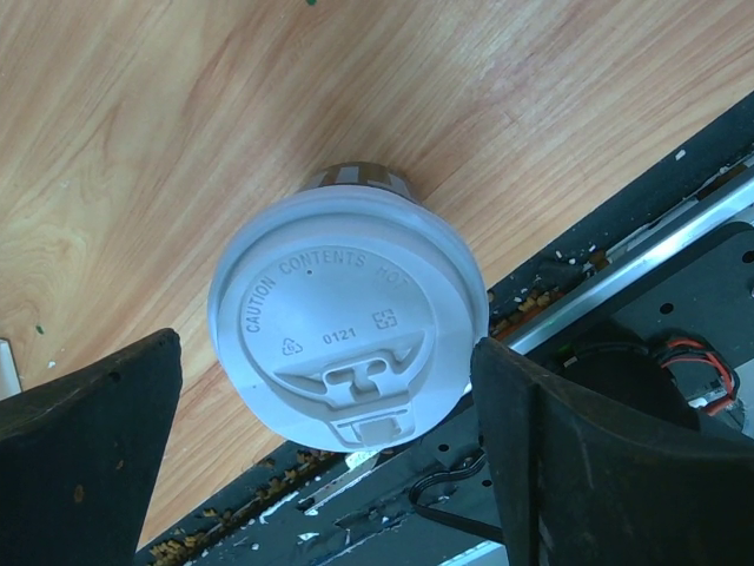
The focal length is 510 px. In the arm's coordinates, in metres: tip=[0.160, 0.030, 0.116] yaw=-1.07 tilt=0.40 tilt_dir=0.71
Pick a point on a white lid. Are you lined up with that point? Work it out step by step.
White lid: at (348, 301)
Where the gripper would land: (326, 334)
Offset right in the picture ≈ 0.007 m
Offset up in the picture ≈ 0.012 m
Picture right, in the arm's axes = (cos(yaw), sin(yaw)) = (cos(-1.07), sin(-1.07)) = (0.480, -0.877)
Picture up, in the arm's axes = (-sin(yaw), cos(yaw)) = (0.877, 0.480)
Move = offset right × picture right + offset up × picture up = 0.007 × (0.480, -0.877) + 0.012 × (0.877, 0.480) = (0.014, 0.000) m
New position = tip + move = (0.160, 0.030) + (0.014, 0.000) = (0.174, 0.030) m
Distance to move = √(0.014² + 0.000²) = 0.014 m
Lined up (within 0.02 m)? 0.014 < 0.02, so yes
